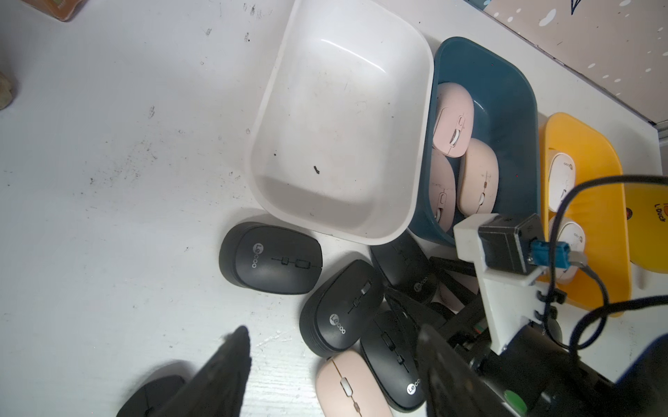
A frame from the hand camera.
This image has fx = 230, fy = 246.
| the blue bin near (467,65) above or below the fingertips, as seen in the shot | above |
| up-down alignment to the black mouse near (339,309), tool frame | 9.8 cm down |
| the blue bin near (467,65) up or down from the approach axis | up |
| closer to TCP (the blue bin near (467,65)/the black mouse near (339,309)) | the black mouse |
